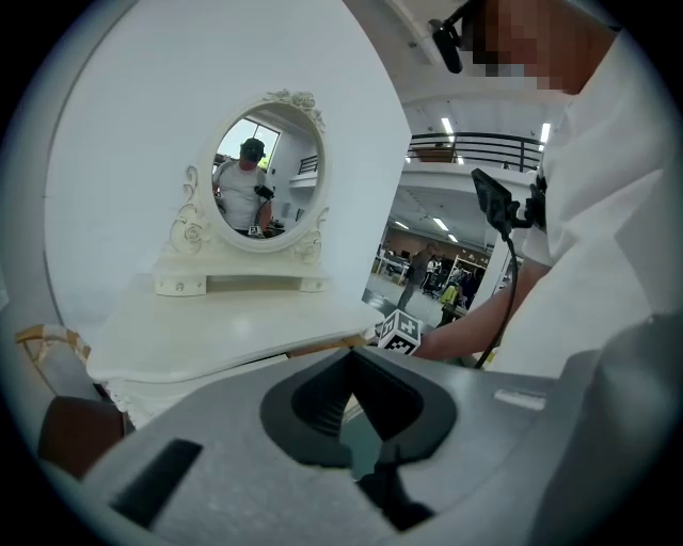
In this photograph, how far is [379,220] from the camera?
46.14 inches

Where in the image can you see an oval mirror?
[263,176]

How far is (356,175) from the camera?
2.853ft

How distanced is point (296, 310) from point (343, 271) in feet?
1.77

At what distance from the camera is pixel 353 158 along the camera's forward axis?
0.80 metres

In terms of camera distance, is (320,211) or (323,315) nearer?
(323,315)

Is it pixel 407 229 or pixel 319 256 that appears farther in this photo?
pixel 407 229

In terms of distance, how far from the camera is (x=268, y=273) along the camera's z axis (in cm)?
61.2

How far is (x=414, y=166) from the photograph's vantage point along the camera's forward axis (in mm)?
2502

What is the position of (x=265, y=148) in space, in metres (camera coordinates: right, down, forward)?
(-0.336, -0.512, 0.533)

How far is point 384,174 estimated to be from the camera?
1035mm

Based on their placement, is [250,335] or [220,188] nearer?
[250,335]

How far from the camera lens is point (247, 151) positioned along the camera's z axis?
491 mm

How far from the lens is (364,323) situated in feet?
2.18

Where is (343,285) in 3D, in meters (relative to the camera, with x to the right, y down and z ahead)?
(-0.020, 0.100, 1.135)

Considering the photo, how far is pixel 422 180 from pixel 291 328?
3121mm

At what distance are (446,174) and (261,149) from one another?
2796mm

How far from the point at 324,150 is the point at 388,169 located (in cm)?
59.7
